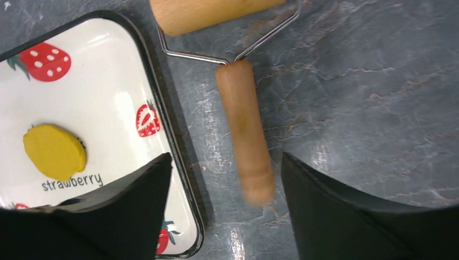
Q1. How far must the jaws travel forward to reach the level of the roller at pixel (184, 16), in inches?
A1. The axial distance from the jaws to the roller at pixel (184, 16) is 3 inches.

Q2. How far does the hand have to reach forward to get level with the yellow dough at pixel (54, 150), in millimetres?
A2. Only counting the approach direction, the yellow dough at pixel (54, 150) is forward of the fingertip plane by 78 millimetres.

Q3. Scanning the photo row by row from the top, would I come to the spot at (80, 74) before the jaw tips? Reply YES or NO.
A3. YES.

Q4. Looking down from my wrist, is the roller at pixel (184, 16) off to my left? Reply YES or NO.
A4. YES

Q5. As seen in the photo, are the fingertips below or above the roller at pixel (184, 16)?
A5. The fingertips appear below the roller at pixel (184, 16) in the photo.

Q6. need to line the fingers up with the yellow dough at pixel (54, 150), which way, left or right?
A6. The side of the gripper that the yellow dough at pixel (54, 150) is on is the left.

